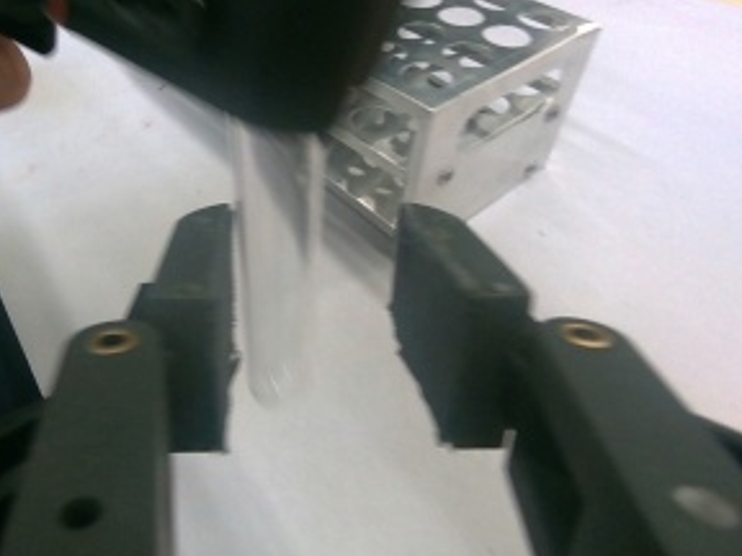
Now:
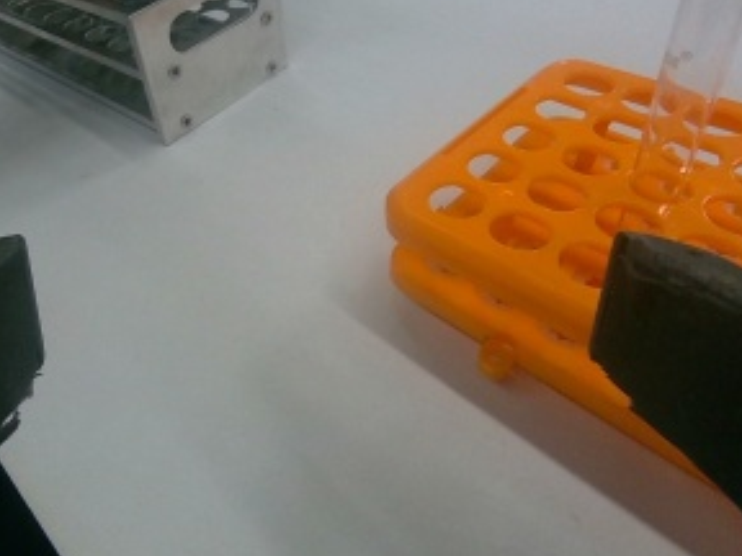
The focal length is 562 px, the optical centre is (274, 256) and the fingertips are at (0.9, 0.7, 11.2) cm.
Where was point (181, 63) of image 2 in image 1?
[456, 166]
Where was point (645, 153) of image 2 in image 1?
out of view
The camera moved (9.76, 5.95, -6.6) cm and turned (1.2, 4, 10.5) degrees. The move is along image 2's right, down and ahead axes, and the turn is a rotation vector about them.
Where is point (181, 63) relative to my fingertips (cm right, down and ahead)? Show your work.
Same point in image 1: (456, 166)
Lens distortion: small
Without the rotation = (456, 166) rotated by (-1.2, -4, -10.5) degrees = (395, 152)
Shift in x = 395 − 181 = 214 px
Pixels from centre = 395 − 274 = 121 px
Depth = (focal length × move right − pixels from centre × move ahead) / shift = (562 × 9.76 − 121 × (-6.6)) / 214 = (5485.12 − (-798.6)) / 214 = 6283.72 / 214 = 29.4 cm
Right of the camera = (x − centre x) × depth / focal length = (181 − 274) × 29.4 / 562 = -4.9 cm
Down from the camera = (y − centre y) × depth / focal length = (63 − 256) × 29.4 / 562 = -10.1 cm
Offset = (right, down, depth) − fingertips = (-4.9, -10.1, 29.4) − (0.9, 0.7, 11.2) = (-5.8, -10.8, 18.2) cm
Between the fingers? no
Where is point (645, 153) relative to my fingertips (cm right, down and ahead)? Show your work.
Same point in image 1: out of view, so can't triangulate
Estimated depth ≈ 17.2 cm
Right of the camera ≈ 11.5 cm
Down from the camera ≈ -3.2 cm
Offset = (right, down, depth) − fingertips = (11.5, -3.2, 17.2) − (0.9, 0.7, 11.2) = (10.6, -3.9, 6.0) cm
Between the fingers? no
